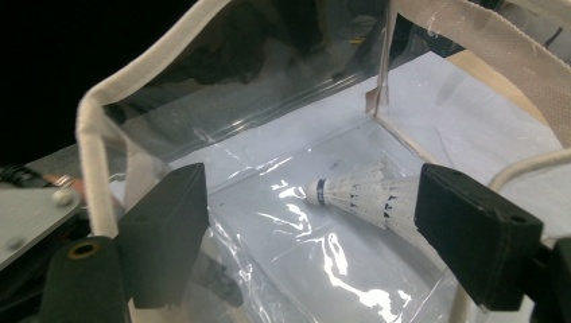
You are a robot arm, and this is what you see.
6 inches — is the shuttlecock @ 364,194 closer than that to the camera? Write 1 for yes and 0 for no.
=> 0
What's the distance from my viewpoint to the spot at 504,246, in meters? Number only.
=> 0.066
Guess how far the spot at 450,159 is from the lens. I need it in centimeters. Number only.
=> 31.5
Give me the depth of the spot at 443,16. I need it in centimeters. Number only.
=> 18.8
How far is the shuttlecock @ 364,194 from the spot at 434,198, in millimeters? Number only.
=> 204
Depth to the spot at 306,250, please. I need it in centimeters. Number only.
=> 26.8
